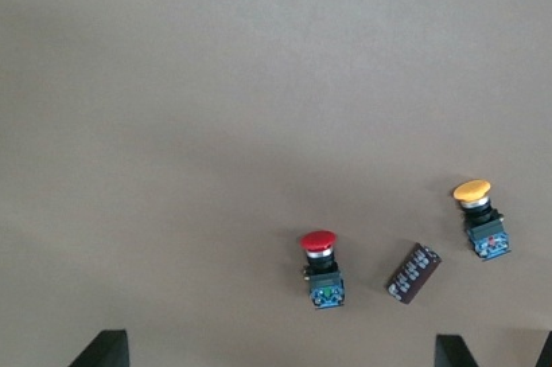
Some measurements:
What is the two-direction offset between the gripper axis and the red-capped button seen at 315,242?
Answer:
The gripper should go 0.9 centimetres right and 7.3 centimetres down.
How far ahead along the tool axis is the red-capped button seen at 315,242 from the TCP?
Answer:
Roughly 37.6 centimetres ahead of the tips.
